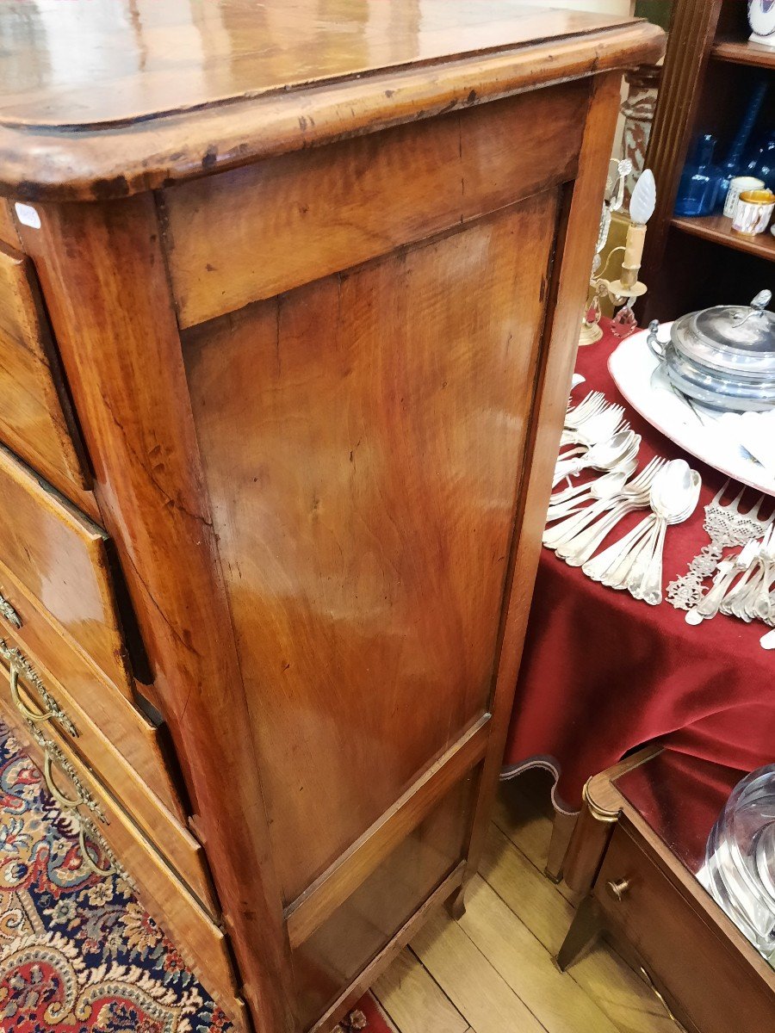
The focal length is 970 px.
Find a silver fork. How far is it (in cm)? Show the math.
Position in the image: (594, 428)
Edges: (560, 446), (623, 411)
Span in the image = sqrt((623 - 560)^2 + (446 - 411)^2) = 72 px
Real span: about 10.4 cm
Distance = focal length * real span / span in the image = 970 * 10.4 / 72 = 140.1 cm
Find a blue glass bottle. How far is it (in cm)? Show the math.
Position in the image: (699, 181)
Edges: (692, 213), (709, 133)
Span in the image = sqrt((709 - 692)^2 + (213 - 133)^2) = 82 px
Real span: about 17.3 cm
Distance = focal length * real span / span in the image = 970 * 17.3 / 82 = 204.6 cm
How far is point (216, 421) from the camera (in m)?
0.769
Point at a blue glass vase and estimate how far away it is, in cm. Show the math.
Position in the image: (740, 143)
Edges: (718, 208), (764, 78)
Span in the image = sqrt((764 - 718)^2 + (208 - 78)^2) = 138 px
Real span: about 29.0 cm
Distance = focal length * real span / span in the image = 970 * 29.0 / 138 = 203.8 cm
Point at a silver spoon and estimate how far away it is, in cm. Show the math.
Position in the image: (667, 512)
Edges: (645, 600), (684, 460)
Span in the image = sqrt((684 - 645)^2 + (600 - 460)^2) = 145 px
Real span: about 19.0 cm
Distance = focal length * real span / span in the image = 970 * 19.0 / 145 = 127.1 cm
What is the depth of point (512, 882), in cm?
168.5
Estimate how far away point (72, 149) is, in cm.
64.6
